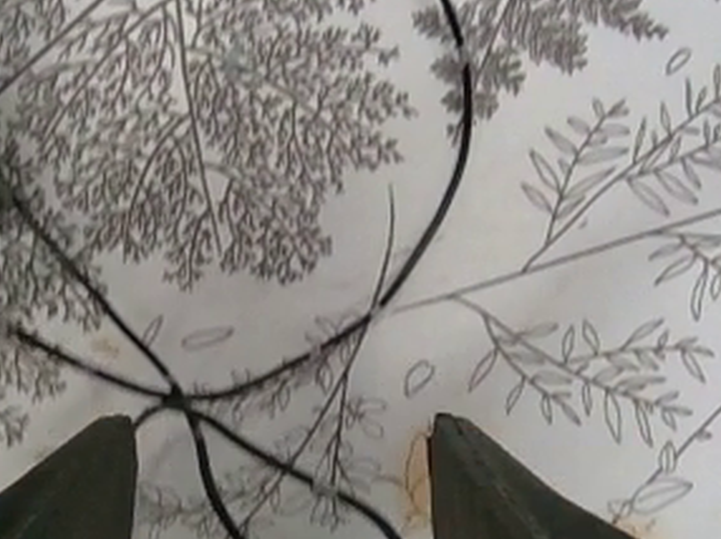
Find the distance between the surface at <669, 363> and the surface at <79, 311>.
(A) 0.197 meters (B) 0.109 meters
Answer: B
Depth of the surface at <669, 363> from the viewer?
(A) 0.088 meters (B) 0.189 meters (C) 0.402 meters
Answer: B
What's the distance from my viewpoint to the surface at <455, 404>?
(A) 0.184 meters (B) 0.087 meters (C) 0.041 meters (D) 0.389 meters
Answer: A
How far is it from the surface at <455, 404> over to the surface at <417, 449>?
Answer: 0.011 meters.
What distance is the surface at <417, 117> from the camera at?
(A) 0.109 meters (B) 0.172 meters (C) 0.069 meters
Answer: B
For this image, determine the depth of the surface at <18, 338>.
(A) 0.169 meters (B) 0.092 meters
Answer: A
